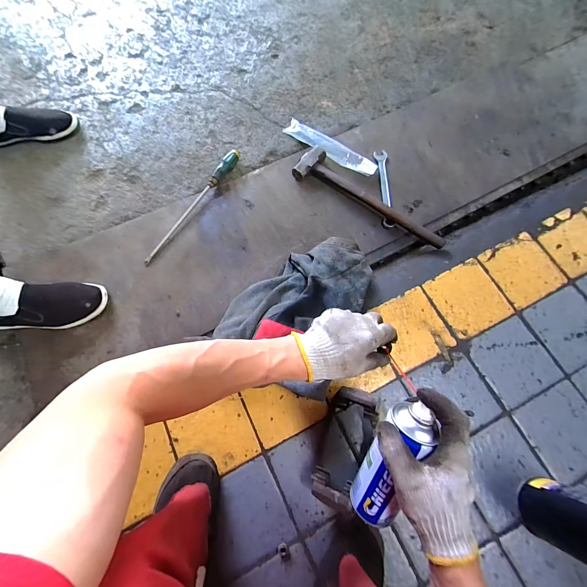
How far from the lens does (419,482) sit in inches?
12.35

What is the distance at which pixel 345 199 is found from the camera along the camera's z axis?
77.2cm

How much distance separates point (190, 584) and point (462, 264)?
0.751 m

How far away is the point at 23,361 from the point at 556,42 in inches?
69.05

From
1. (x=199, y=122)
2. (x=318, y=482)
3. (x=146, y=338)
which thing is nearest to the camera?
(x=318, y=482)

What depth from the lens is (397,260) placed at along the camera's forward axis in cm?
73.8

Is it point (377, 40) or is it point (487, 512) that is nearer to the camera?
point (487, 512)

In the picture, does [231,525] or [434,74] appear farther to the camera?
[434,74]

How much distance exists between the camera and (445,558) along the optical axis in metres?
0.304

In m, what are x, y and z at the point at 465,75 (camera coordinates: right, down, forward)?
(0.527, -0.668, 0.907)

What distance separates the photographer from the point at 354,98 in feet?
2.938

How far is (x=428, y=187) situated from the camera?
789mm

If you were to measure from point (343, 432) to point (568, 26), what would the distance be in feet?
4.797

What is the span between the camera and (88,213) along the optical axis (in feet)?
2.528

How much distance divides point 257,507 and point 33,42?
1446 millimetres

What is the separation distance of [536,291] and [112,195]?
1063 mm

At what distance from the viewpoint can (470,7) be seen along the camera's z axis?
3.290ft

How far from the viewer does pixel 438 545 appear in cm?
30.9

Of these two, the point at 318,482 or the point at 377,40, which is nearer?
the point at 318,482

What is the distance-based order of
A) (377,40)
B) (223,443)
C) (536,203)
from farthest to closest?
(377,40) → (536,203) → (223,443)

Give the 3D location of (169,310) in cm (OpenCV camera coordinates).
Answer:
(-28.6, 3.8, 68.7)

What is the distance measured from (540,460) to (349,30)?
128.0 cm

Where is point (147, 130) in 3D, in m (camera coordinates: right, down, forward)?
(-0.415, -0.464, 0.844)
